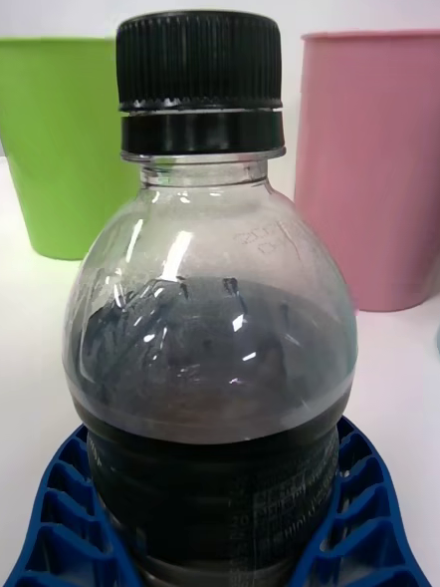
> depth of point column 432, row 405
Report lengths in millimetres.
approximately 272 millimetres
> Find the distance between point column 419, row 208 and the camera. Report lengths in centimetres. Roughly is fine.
approximately 31 centimetres
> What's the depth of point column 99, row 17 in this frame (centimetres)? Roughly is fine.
approximately 65 centimetres
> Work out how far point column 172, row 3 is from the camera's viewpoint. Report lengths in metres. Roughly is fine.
approximately 0.55 metres
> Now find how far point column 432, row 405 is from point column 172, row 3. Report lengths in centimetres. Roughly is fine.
approximately 61 centimetres
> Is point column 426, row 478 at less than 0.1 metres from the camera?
nope
